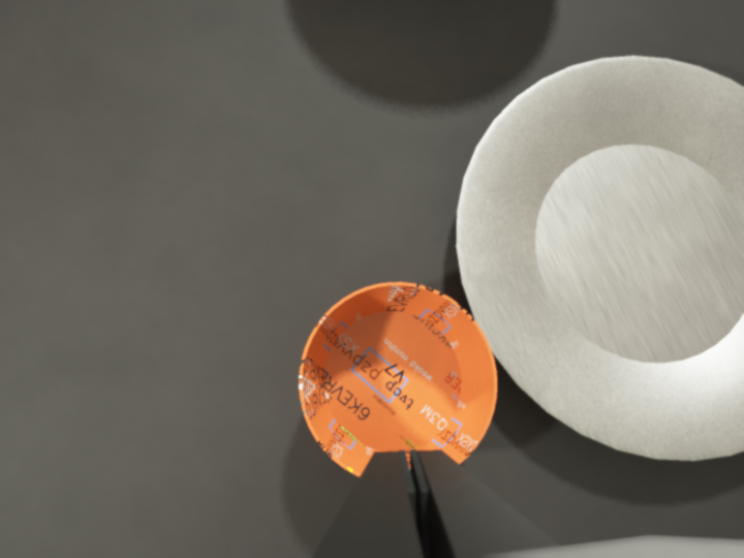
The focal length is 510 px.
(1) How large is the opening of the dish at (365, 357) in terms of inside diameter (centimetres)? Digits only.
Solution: 8.0
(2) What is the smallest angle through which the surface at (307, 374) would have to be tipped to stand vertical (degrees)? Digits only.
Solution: 15
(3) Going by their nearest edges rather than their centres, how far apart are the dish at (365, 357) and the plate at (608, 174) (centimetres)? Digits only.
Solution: 0.9
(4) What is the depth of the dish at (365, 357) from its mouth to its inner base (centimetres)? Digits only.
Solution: 2.6
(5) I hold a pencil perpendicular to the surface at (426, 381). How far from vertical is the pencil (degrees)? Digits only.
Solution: 0
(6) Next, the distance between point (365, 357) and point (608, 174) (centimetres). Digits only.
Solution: 15.9
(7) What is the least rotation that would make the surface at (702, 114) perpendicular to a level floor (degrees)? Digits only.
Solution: 74
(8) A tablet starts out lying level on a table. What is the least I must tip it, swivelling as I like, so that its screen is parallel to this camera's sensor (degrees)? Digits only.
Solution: 12
